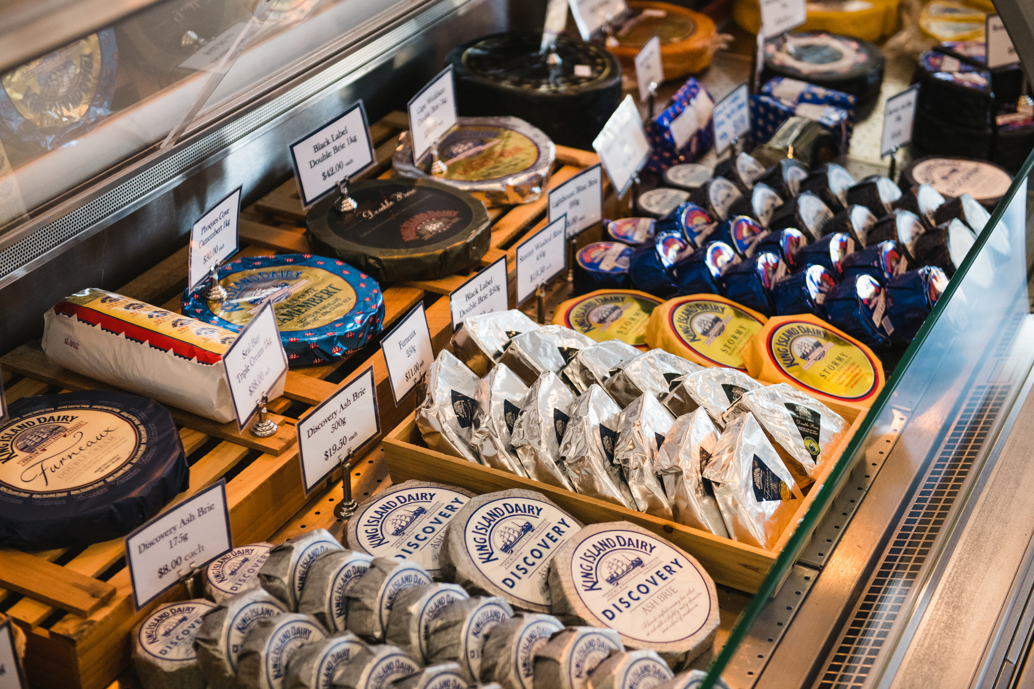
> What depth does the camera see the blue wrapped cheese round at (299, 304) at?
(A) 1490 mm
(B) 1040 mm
(A)
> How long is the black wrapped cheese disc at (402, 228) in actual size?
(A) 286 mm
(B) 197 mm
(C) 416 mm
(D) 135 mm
(B)
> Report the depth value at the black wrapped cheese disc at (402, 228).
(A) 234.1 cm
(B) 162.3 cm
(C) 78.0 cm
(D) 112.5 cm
(B)
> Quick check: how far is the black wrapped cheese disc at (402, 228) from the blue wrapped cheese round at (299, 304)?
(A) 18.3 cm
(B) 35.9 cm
(A)
